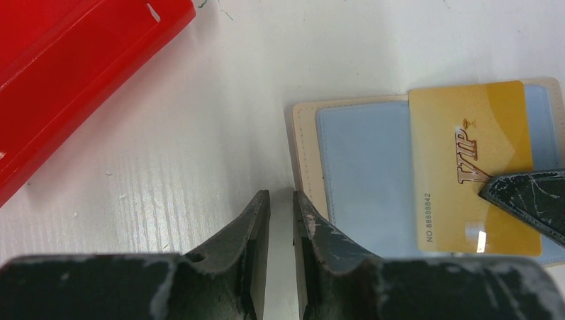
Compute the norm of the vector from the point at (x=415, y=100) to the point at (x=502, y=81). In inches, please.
2.2 inches
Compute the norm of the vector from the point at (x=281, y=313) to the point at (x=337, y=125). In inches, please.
3.8 inches
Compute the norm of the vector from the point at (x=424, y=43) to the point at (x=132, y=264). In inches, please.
7.0 inches
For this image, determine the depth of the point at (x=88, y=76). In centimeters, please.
11.3 centimeters
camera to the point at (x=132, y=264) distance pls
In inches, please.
1.3 inches
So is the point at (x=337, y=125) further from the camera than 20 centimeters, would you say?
nope
